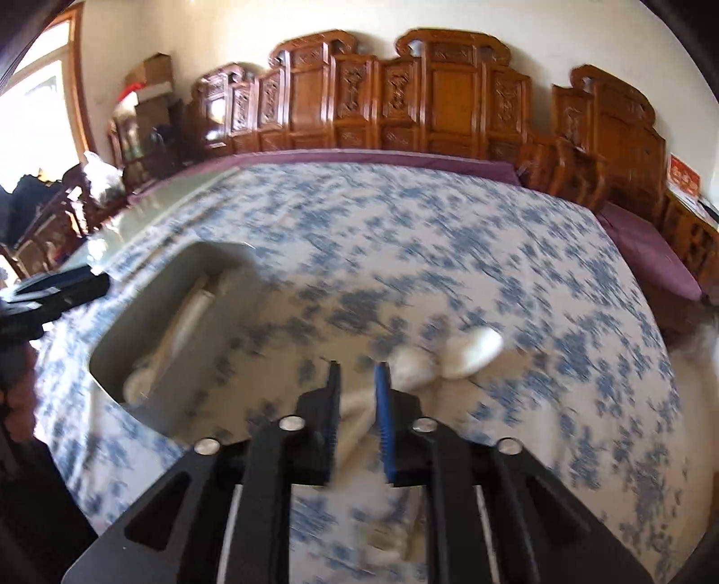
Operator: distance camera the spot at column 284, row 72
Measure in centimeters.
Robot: roughly 105.6 centimeters
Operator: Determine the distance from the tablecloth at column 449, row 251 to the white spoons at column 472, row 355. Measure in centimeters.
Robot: roughly 16.7 centimeters
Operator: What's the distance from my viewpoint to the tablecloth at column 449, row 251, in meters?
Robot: roughly 0.339 meters
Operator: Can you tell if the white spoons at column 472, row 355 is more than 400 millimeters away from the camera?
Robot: no
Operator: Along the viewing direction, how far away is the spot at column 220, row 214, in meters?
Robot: roughly 0.476 meters
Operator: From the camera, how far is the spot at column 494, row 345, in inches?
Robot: roughly 8.2 inches
